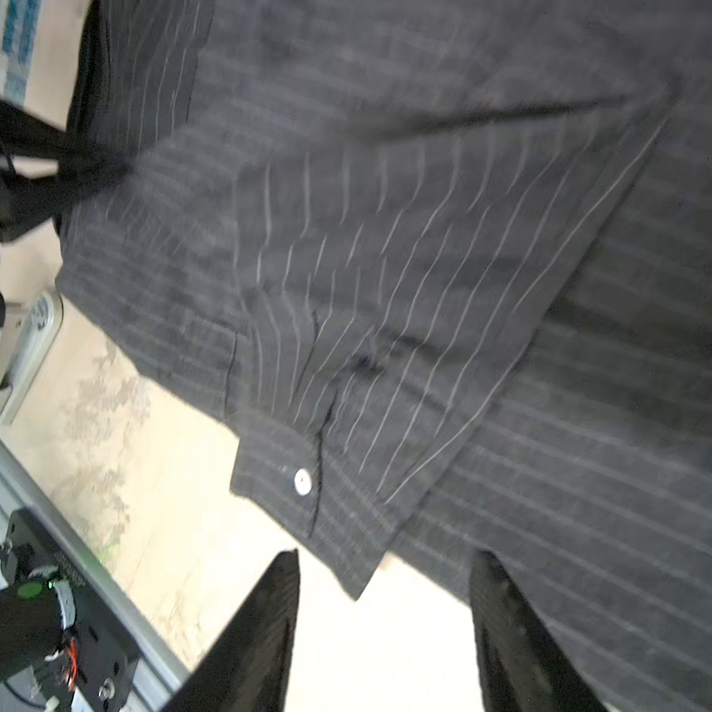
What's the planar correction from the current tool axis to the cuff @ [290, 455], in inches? 1.9 inches to the left / 2.2 inches down.
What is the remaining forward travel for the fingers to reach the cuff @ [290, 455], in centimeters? About 10.9 centimeters.
